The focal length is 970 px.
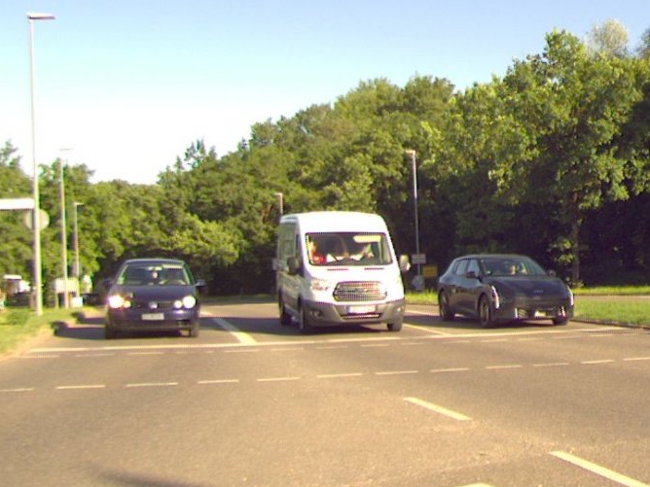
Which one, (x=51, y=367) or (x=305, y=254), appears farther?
(x=305, y=254)

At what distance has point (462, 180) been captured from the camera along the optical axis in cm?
5993

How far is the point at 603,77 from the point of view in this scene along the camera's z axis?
40.4 meters

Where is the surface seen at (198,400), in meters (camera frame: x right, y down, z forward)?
(-1.11, 1.42, 9.54)

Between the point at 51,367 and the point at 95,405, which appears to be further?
the point at 51,367

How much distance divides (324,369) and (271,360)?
5.63 ft

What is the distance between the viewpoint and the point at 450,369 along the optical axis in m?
11.6

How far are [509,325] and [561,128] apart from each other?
26083mm

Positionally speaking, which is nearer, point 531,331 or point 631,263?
point 531,331

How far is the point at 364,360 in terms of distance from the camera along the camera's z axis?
520 inches

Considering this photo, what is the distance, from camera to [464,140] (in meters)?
52.3

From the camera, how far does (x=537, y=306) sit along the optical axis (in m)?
19.1

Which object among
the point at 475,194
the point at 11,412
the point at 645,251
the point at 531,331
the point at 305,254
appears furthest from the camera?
the point at 475,194

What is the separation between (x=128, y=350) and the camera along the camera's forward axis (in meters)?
15.6

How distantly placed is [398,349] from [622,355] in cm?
352

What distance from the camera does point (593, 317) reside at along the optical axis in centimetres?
2001

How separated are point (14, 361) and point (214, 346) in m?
3.02

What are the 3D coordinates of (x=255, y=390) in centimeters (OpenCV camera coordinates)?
(-65, 144, 1020)

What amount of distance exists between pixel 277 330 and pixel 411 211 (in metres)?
56.9

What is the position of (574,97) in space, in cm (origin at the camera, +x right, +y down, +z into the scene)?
(1078, -611, 4079)

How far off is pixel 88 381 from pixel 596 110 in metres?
34.4

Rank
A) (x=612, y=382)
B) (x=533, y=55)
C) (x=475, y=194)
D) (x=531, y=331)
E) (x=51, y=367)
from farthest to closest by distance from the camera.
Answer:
(x=475, y=194), (x=533, y=55), (x=531, y=331), (x=51, y=367), (x=612, y=382)

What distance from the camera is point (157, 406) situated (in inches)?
363
